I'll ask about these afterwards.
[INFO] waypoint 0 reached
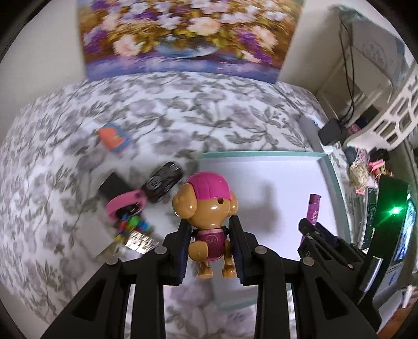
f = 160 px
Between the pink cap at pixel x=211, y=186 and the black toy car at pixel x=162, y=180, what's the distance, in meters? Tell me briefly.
I'd say 0.136 m.
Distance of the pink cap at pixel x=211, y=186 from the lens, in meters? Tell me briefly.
I'd estimate 0.102 m.
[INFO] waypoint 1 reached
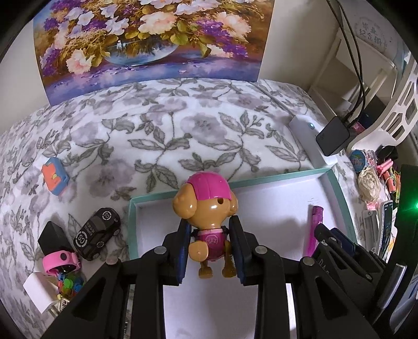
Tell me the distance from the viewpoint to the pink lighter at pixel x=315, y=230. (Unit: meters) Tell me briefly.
Somewhere near 0.160 m.
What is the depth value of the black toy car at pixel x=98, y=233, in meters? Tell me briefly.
Close to 0.136 m.
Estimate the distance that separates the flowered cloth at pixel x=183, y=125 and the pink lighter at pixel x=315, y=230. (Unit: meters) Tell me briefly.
~0.242 m
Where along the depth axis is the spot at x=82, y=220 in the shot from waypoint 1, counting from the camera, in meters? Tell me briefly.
Looks like 0.159 m.
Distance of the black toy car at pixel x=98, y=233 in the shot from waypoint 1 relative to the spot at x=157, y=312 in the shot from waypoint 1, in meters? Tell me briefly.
Roughly 0.141 m in a straight line.
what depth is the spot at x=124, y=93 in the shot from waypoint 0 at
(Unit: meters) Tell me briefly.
The depth is 0.316 m.
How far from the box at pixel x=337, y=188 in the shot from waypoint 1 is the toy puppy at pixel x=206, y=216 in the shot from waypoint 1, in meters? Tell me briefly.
Just about 0.231 m.
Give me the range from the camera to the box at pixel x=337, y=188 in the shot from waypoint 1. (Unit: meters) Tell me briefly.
0.196 m.
